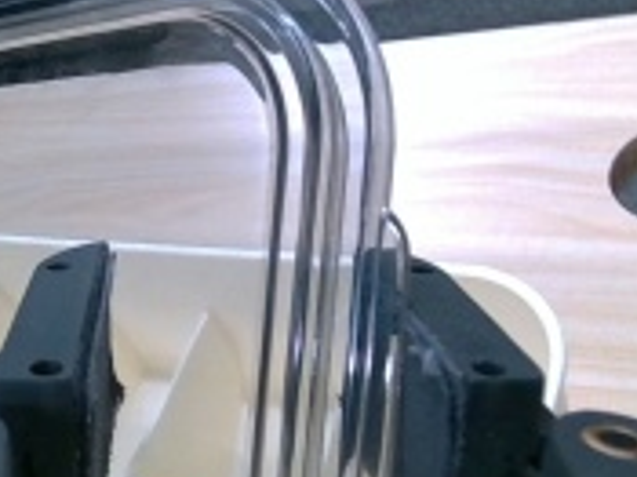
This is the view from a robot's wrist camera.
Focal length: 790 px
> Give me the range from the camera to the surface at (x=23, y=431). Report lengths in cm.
From the viewpoint of this photo, the surface at (x=23, y=431) is 6.8 cm away.
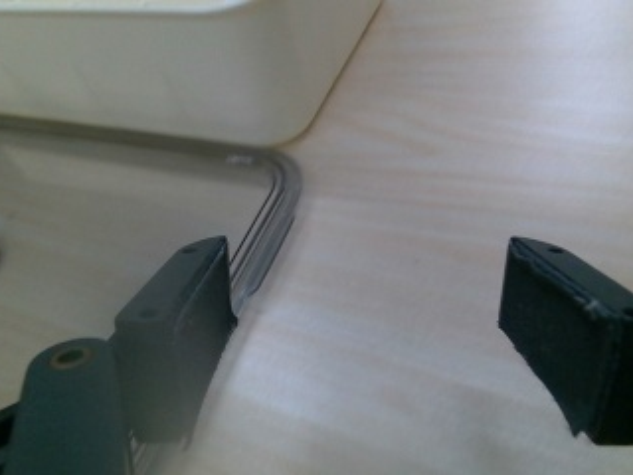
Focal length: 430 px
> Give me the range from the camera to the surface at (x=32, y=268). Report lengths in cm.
From the viewpoint of this photo, the surface at (x=32, y=268) is 20.4 cm away.
